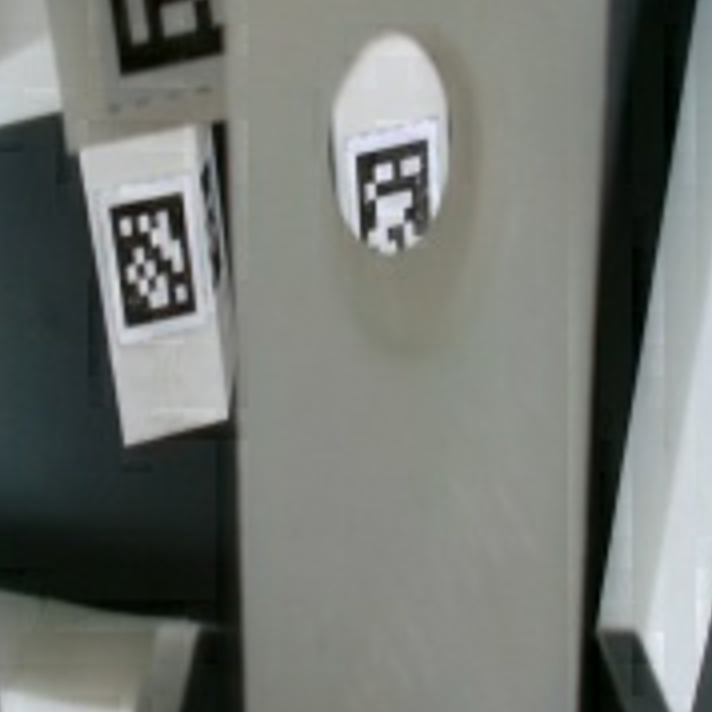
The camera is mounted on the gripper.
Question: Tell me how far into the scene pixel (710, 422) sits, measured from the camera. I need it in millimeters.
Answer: 187 mm

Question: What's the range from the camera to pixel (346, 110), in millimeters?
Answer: 173 mm

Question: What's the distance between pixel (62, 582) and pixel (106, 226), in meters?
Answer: 0.095 m

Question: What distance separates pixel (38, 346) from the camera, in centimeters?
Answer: 21.4 cm

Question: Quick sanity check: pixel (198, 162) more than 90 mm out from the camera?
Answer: Yep

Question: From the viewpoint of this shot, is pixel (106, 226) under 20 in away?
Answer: Yep

